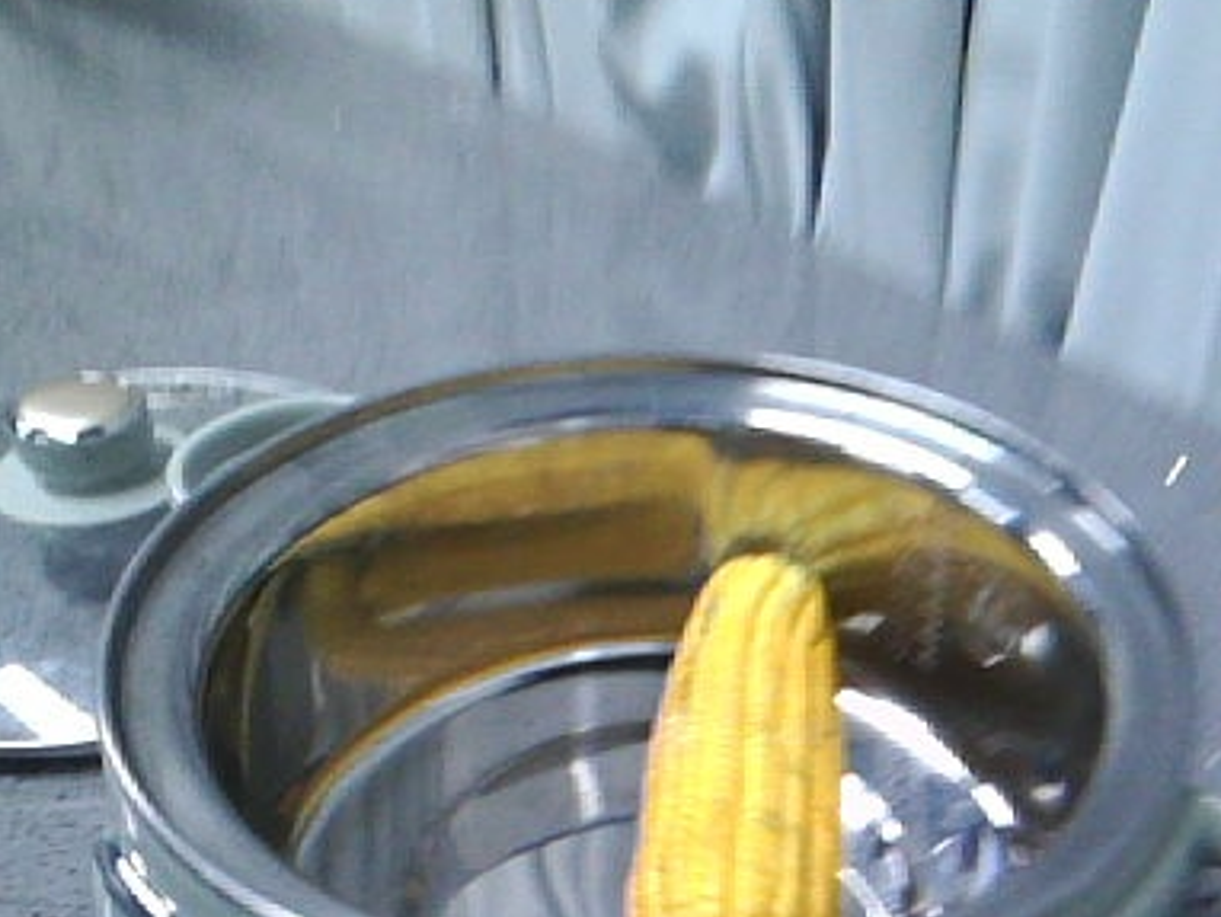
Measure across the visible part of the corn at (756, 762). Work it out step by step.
Physical size ≈ 4.6 cm
Edge pixels: (649, 760), (841, 764)
Size in pixels = √((841 - 649)² + (764 - 760)²) = 192 px
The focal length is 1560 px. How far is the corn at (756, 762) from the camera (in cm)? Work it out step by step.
Distance = focal length × physical size / size in pixels = 1560 × 4.6 / 192 = 37.4 cm
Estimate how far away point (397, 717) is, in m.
0.433
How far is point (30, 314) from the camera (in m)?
0.736
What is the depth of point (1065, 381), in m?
0.743
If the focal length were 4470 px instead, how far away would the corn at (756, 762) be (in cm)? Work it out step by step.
Distance = focal length × physical size / size in pixels = 4470 × 4.6 / 192 = 107.1 cm
